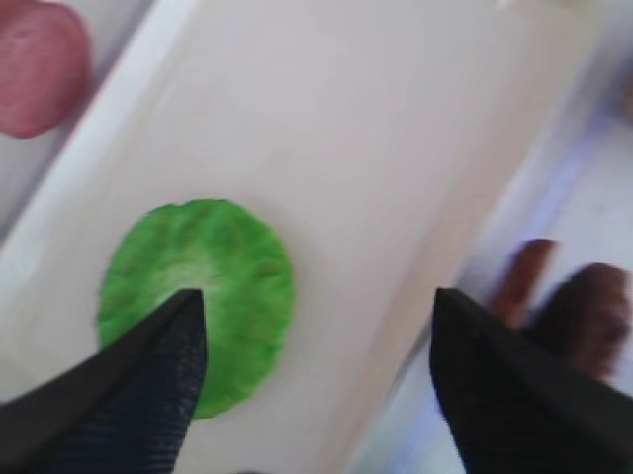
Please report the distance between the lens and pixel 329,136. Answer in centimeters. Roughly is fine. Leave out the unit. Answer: 30
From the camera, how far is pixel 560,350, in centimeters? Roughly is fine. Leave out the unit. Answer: 19
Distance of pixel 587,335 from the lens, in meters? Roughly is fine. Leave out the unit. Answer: 0.18
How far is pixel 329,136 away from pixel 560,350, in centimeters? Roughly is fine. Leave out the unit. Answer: 17
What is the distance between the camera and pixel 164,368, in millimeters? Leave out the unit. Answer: 93
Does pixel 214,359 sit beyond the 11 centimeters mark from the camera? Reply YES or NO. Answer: YES
